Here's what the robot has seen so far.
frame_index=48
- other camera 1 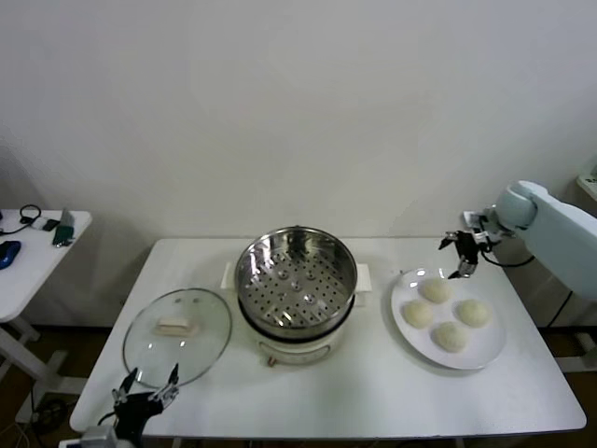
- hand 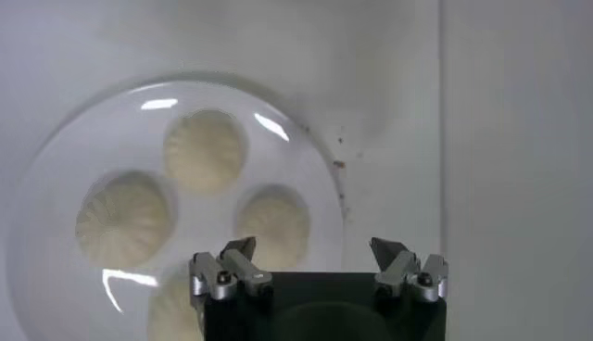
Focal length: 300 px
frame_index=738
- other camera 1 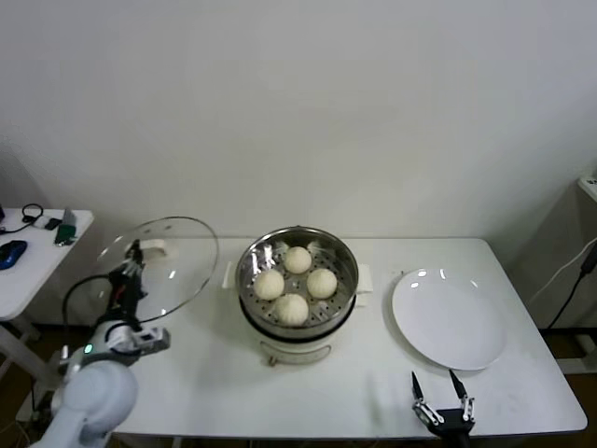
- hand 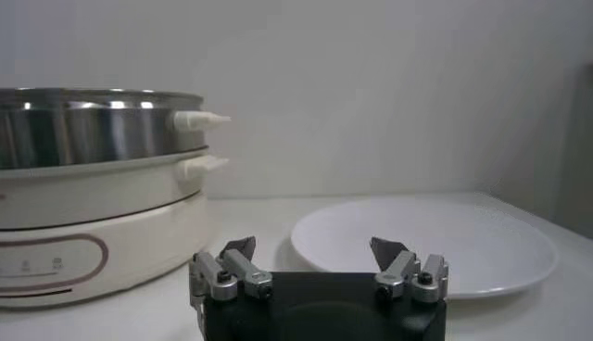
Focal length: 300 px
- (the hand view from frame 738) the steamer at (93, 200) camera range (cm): 30.7
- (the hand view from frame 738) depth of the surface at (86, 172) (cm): 29.9
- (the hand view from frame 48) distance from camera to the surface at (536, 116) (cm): 42.1
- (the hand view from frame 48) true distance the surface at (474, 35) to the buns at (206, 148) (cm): 38.1
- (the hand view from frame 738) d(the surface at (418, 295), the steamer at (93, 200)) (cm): 31.5
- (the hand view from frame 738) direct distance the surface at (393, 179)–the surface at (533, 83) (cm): 35.4
